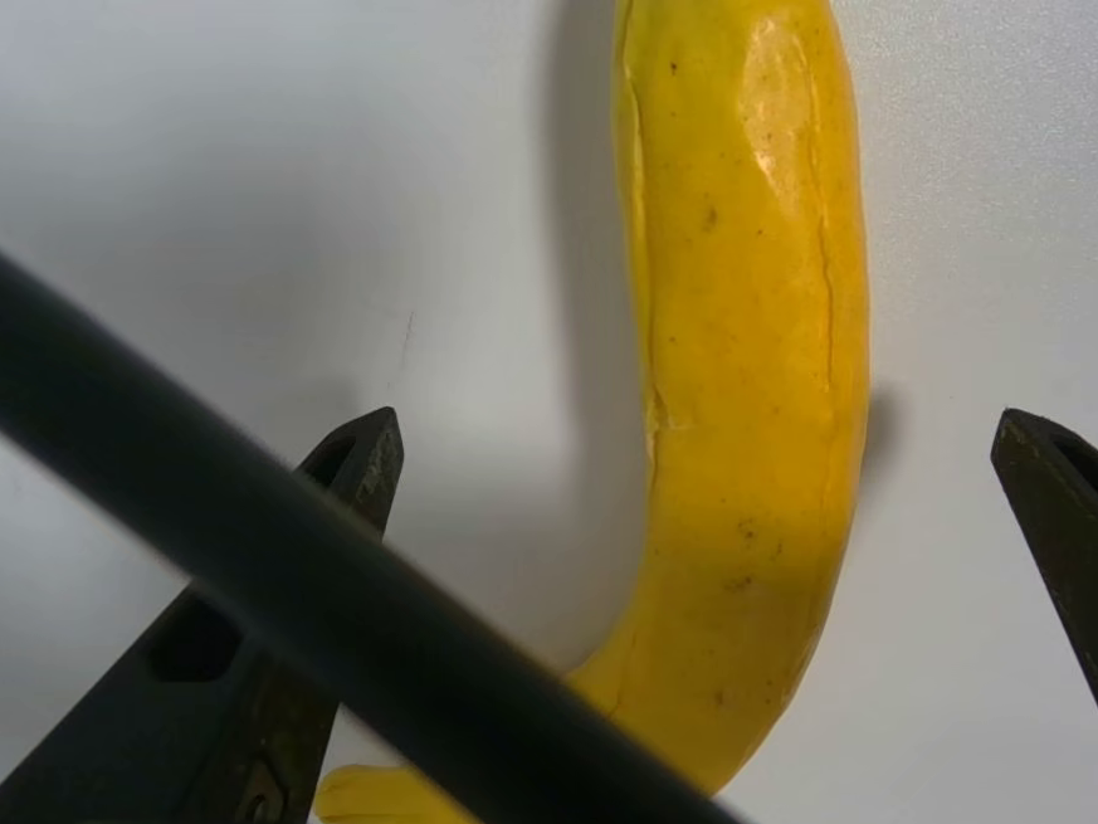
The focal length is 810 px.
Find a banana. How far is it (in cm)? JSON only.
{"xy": [735, 108], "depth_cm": 10.1}
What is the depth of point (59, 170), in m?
0.139
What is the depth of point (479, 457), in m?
0.162
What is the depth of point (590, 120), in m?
0.132
